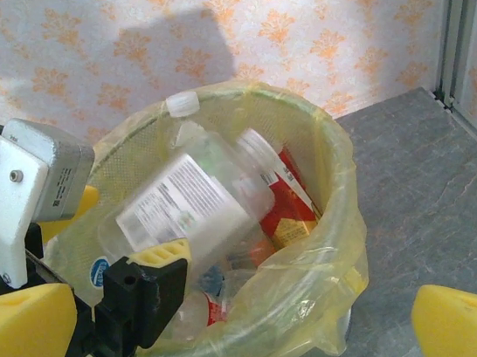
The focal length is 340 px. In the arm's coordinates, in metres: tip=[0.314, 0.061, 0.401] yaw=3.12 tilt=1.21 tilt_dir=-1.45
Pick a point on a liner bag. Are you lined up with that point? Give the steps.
Liner bag: pixel (309, 306)
Where the gripper would land if lowered straight down: below the image
Error right in the image ≈ -0.002 m
Error up in the image ≈ 0.039 m
Image right, in the arm's axes = (cos(yaw), sin(yaw)) = (cos(3.12), sin(3.12)) = (-1.000, 0.022)
Image up, in the arm's axes = (-sin(yaw), cos(yaw)) = (-0.022, -1.000)
Move = error right × image right + error up × image up = -0.002 × (-1.000, 0.022) + 0.039 × (-0.022, -1.000) = (0.001, -0.039) m
Goal = tip + move = (0.314, 0.061) + (0.001, -0.039) = (0.315, 0.022) m
Distance to move = √(0.001² + (-0.039)²) = 0.039 m
Lined up (within 0.02 m)? 0.039 ≥ 0.02, so no
